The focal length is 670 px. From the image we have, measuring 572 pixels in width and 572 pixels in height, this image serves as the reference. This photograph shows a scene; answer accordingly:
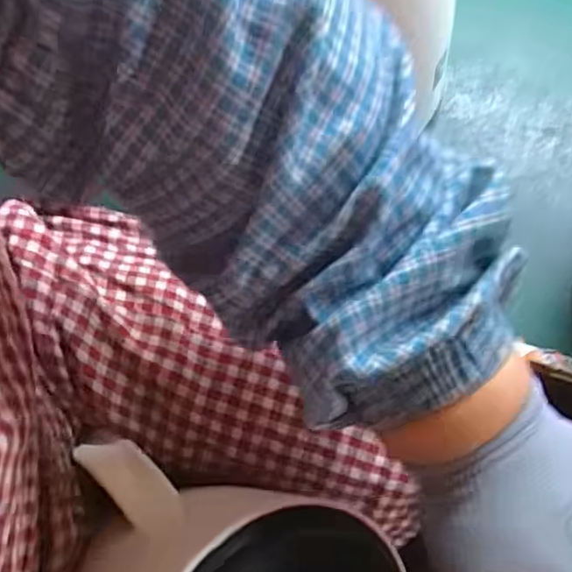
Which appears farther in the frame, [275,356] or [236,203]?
[275,356]

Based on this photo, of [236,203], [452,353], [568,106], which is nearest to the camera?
[236,203]

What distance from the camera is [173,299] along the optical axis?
35.9 centimetres

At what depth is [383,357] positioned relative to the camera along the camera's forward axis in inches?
8.05

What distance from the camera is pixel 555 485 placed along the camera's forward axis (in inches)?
9.45

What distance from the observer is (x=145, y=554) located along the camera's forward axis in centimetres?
30.5

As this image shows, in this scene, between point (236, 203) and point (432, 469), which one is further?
point (432, 469)

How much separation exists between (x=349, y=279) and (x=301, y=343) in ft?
0.08

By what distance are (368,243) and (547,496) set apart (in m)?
0.12

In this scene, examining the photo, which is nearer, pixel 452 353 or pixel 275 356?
pixel 452 353

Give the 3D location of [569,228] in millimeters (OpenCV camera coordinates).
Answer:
(197, -39, 460)

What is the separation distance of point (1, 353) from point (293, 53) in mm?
147

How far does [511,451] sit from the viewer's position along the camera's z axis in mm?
242

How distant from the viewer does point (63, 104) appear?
19.7 centimetres

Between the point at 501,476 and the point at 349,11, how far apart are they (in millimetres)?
168

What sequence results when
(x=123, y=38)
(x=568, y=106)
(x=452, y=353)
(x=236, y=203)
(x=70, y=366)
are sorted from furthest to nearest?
(x=568, y=106)
(x=70, y=366)
(x=452, y=353)
(x=236, y=203)
(x=123, y=38)

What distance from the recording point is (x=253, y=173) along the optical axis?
0.666 ft

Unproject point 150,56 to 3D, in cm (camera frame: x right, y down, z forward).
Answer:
(-3.5, -6.0, 18.9)

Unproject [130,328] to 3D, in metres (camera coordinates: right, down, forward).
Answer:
(-0.078, 0.023, 0.349)

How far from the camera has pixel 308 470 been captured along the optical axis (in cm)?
33.9

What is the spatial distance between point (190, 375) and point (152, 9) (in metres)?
0.20

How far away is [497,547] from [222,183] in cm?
15.8

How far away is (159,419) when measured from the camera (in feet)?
1.12
